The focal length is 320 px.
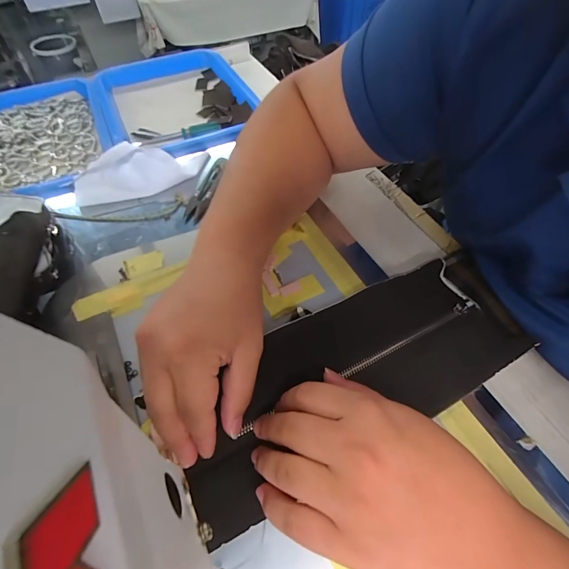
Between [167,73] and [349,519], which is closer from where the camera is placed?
[349,519]

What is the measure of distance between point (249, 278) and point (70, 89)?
1.826 ft

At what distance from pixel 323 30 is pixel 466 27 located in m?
2.363

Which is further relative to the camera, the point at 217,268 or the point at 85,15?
the point at 85,15

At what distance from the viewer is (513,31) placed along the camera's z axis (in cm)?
18.8

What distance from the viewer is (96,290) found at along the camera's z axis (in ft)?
1.025

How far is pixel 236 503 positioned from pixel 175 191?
1.102 ft

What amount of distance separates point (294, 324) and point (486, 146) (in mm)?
200

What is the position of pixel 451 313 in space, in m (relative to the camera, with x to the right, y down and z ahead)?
(0.157, 0.027, 0.301)

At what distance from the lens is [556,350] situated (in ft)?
0.887

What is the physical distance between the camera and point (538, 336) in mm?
284

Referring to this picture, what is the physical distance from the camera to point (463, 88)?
22.0 cm

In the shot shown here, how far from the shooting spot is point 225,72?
0.569 metres

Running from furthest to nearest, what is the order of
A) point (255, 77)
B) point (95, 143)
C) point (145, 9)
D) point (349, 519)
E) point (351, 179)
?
point (145, 9) > point (255, 77) > point (95, 143) > point (351, 179) > point (349, 519)

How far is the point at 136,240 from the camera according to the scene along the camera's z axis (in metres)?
0.354

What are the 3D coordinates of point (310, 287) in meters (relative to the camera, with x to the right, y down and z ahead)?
(0.025, 0.003, 0.315)

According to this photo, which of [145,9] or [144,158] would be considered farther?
[145,9]

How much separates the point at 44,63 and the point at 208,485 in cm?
273.6

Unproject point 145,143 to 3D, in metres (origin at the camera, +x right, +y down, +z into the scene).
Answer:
(-0.208, -0.210, 0.479)

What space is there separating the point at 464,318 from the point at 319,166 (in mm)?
209

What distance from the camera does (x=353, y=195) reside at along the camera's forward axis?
1.384ft

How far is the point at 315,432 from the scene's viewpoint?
0.615ft

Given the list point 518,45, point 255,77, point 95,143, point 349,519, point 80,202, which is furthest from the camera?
point 255,77
